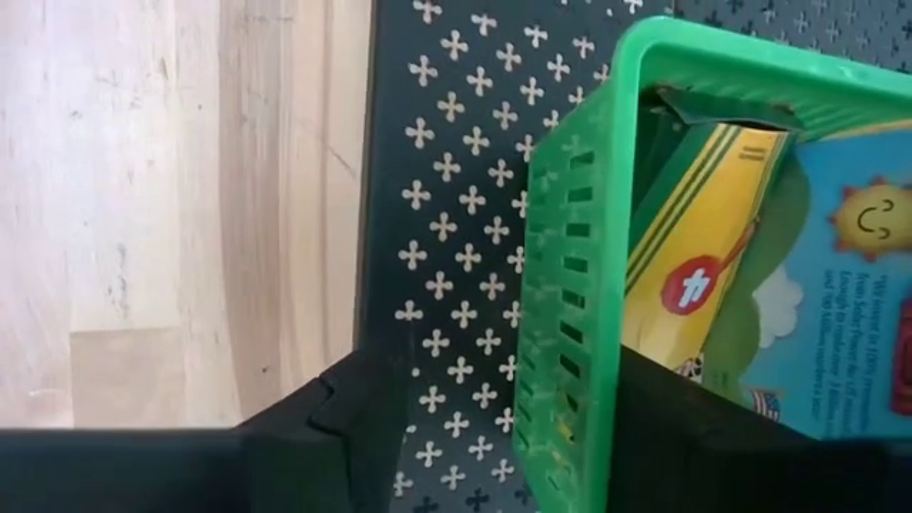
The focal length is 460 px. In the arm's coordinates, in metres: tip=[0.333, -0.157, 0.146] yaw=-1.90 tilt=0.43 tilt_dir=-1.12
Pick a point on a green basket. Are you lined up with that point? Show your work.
Green basket: pixel (580, 158)
Where the gripper would land: (469, 322)
Offset right in the image ≈ 0.011 m
Offset up in the image ≈ 0.041 m
Image right, in the arm's axes = (cos(yaw), sin(yaw)) = (cos(-1.90), sin(-1.90)) = (-0.323, -0.946)
Image up, in the arm's axes = (-sin(yaw), cos(yaw)) = (0.946, -0.323)
Move = offset right × image right + offset up × image up = 0.011 × (-0.323, -0.946) + 0.041 × (0.946, -0.323) = (0.035, -0.024) m
New position = tip + move = (0.333, -0.157) + (0.035, -0.024) = (0.368, -0.181) m
Distance to move = √(0.035² + (-0.024)²) = 0.042 m
Lined up (within 0.02 m)? 0.042 ≥ 0.02, so no
